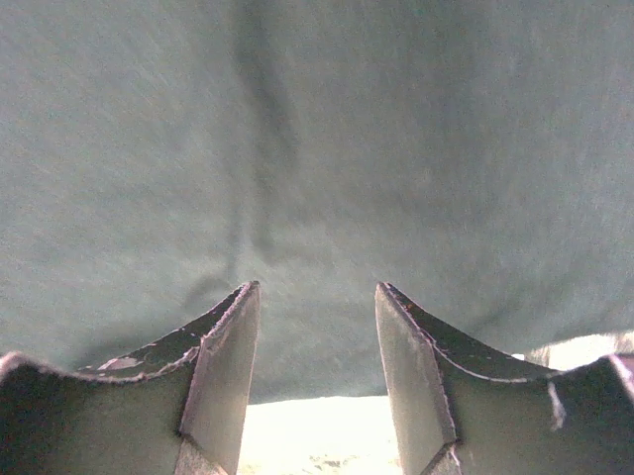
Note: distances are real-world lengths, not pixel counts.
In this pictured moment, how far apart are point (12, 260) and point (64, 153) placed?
0.100 meters

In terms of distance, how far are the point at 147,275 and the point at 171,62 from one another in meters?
0.132

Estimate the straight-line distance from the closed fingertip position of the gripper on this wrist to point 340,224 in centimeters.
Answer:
6.7

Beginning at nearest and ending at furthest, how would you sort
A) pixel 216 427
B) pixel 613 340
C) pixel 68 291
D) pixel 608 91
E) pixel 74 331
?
pixel 216 427 < pixel 608 91 < pixel 613 340 < pixel 68 291 < pixel 74 331

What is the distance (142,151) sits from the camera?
0.658ft

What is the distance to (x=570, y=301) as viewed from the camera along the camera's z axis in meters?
0.215

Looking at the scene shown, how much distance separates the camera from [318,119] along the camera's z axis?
0.180m

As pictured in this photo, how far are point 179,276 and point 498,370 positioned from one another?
21.4 centimetres

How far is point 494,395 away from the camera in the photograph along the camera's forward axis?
5.0 cm

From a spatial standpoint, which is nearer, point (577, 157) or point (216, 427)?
point (216, 427)

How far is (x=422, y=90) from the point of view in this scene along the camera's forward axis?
0.167 m

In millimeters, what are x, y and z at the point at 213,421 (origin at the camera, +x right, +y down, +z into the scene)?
(-25, 41, 88)

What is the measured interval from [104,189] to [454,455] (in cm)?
21.7

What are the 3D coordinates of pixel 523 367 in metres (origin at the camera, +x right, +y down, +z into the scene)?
(0.037, 0.023, 0.071)

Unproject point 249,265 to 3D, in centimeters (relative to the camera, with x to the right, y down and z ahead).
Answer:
(-4.3, 1.4, 23.2)

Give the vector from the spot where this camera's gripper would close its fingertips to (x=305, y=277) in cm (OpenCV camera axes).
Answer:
(-0.7, 0.2, 8.2)

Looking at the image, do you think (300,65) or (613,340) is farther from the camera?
(613,340)

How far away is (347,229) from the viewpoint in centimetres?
21.0

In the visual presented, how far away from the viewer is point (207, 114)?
185 mm

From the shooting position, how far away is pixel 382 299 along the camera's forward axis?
0.448ft

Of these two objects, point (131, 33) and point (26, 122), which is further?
point (26, 122)

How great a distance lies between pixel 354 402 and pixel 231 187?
0.189 metres

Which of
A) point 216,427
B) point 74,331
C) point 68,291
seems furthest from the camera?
point 74,331

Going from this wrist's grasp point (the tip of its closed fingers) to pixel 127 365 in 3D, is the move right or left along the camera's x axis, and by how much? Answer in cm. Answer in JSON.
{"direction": "left", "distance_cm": 3.6}

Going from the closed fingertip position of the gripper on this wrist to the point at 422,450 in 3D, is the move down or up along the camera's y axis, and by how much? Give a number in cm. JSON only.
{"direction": "down", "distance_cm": 2.8}

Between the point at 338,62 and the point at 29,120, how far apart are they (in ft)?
0.534

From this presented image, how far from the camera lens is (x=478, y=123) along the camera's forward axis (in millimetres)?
171
